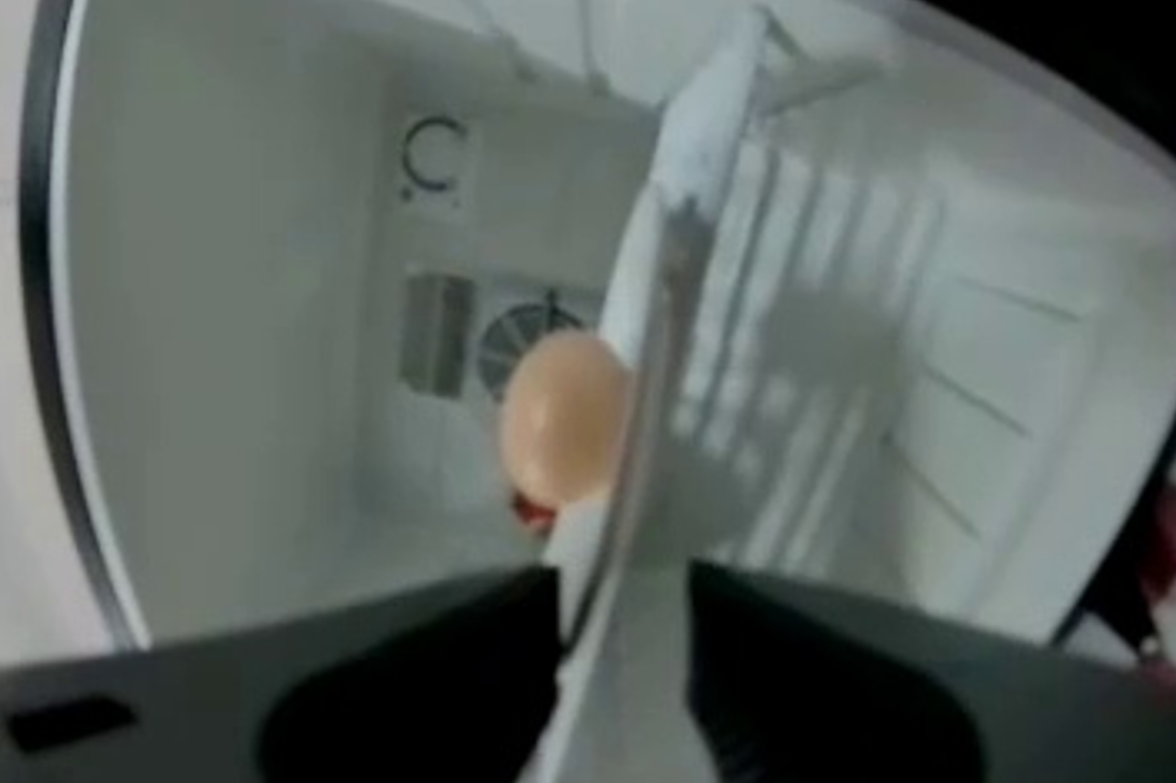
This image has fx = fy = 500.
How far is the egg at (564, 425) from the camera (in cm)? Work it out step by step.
Real size ≈ 5.6 cm
Edges: (564, 328), (564, 508)
Size in pixels = 508 - 328 = 180 px
Depth = focal length · real size / size in pixels = 500 · 5.6 / 180 = 15.6 cm
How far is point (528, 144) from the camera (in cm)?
29.7
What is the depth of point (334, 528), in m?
0.33
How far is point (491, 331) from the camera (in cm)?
32.5
